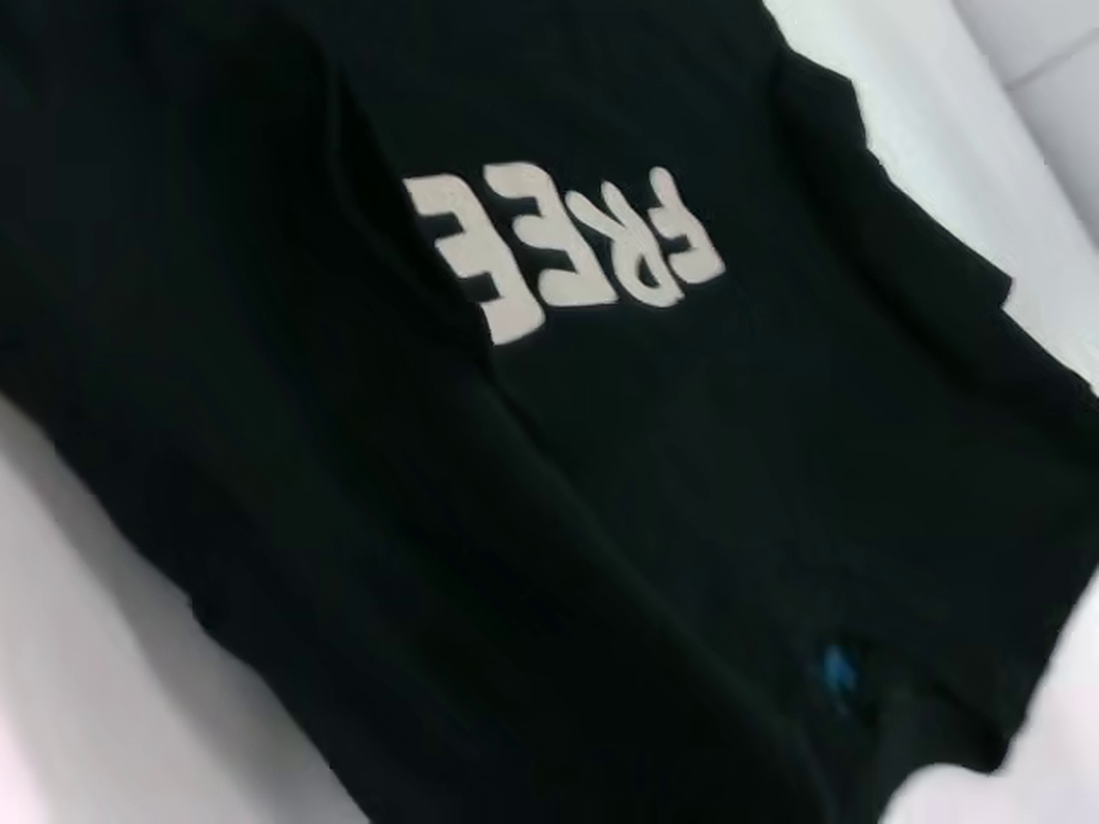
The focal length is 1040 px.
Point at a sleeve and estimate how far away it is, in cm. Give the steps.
Pixel: (921, 273)
Opposite edges: (768, 74), (1054, 429)
Size in pixels = √((1054 − 768)² + (429 − 74)²) = 456 px
Real size ≈ 22.3 cm
Distance = focal length × real size ÷ size in pixels = 1040 × 22.3 ÷ 456 = 50.9 cm
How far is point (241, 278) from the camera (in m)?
0.235
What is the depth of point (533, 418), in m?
0.291
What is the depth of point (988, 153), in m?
0.721
